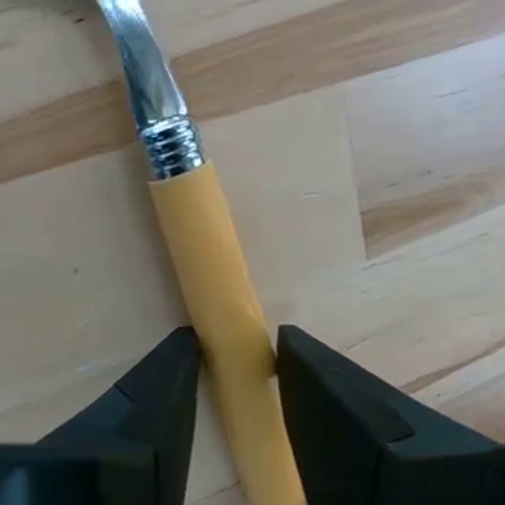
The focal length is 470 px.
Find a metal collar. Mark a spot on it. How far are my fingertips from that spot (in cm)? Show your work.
Where the fingertips would meet: at (241, 349), depth ~ 11.0 cm
Metal collar: at (170, 143), depth ~ 8.7 cm
Forward = object depth - fingertip depth = 8.7 - 11.0 = -2.3 cm
Right of the fingertips ~ -1.5 cm
Down from the fingertips ~ -4.2 cm
Distance = sqrt(forward**2 + right**2 + down**2) = sqrt((-2.3)**2 + (-1.5)**2 + (-4.2)**2) = 5.0 cm
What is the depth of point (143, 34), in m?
0.079
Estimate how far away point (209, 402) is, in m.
0.109
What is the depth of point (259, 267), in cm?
9.6
